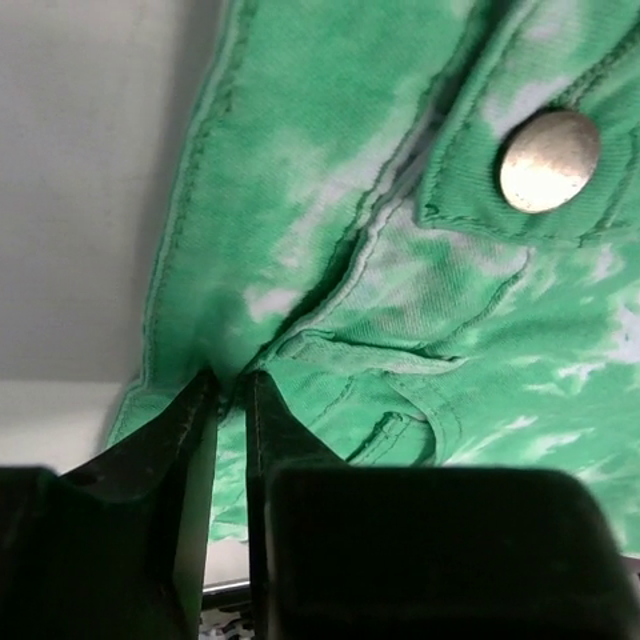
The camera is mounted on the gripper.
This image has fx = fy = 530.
- the metal button side relative to gripper (left/right): right
- the metal button z-depth (m): 0.119
